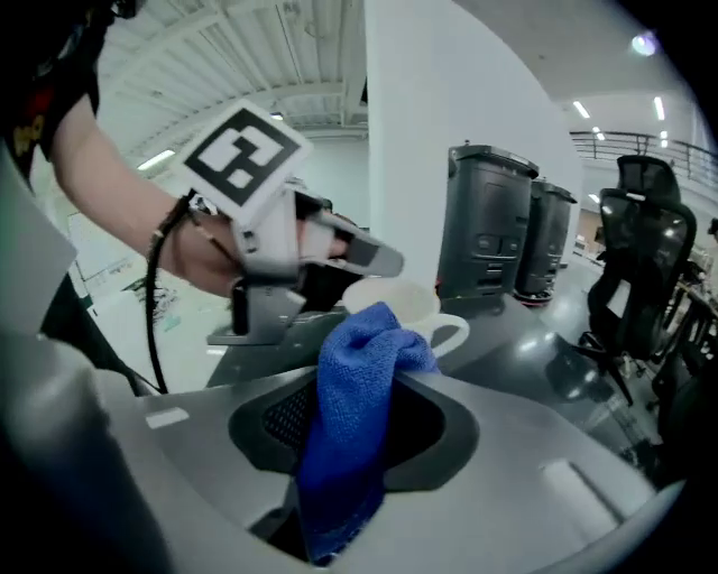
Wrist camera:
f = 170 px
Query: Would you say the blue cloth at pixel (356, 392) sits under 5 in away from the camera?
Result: Yes
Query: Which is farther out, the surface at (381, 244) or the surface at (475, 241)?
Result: The surface at (475, 241)
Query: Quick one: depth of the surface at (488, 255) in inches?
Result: 30.7 in
